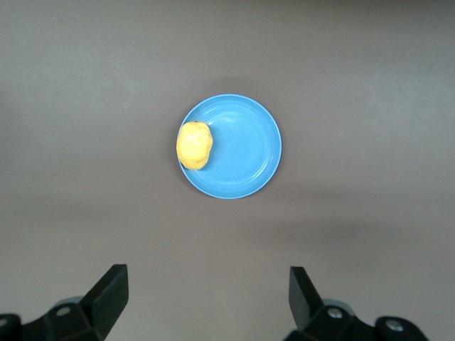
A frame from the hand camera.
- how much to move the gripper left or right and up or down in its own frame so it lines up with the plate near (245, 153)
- Right by 0.046m and up by 0.052m.
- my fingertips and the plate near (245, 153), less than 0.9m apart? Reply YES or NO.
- YES.
